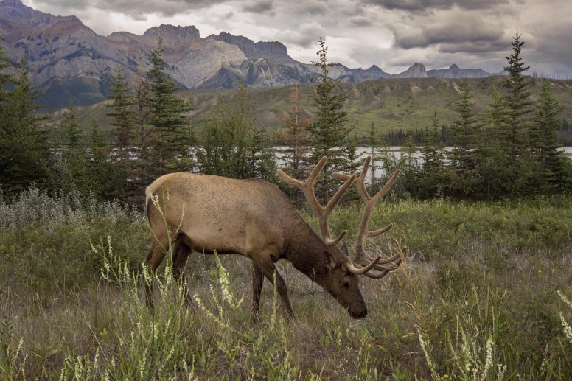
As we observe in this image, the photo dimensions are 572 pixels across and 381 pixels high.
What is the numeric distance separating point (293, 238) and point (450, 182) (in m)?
32.1

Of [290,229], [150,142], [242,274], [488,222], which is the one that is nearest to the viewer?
[290,229]

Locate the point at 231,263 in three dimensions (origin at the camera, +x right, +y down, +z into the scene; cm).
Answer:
(-100, 133, 727)

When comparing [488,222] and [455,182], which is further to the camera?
[455,182]

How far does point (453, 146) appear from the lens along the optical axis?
1374 inches

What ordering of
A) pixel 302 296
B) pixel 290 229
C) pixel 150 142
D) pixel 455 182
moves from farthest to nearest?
pixel 455 182, pixel 150 142, pixel 302 296, pixel 290 229

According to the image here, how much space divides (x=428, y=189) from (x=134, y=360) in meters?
35.7

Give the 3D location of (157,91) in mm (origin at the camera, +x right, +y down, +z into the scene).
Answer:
(-8790, -6801, 27267)

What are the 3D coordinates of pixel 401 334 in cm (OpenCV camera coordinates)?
(86, 108, 297)

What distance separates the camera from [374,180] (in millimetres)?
37172

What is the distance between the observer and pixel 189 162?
27.2 m

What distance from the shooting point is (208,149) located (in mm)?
28058

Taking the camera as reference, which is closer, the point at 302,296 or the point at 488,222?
the point at 302,296

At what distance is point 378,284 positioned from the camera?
5505mm

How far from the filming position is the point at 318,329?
3.33 meters

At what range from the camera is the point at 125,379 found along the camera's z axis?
6.10ft

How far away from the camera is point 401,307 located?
3.80 metres

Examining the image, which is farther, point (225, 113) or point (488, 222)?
point (225, 113)

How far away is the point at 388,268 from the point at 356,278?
0.70 m

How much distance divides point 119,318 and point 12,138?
1917 cm

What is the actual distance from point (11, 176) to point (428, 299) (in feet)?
65.7

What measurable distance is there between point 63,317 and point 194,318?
1127mm

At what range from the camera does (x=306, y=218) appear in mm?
12444
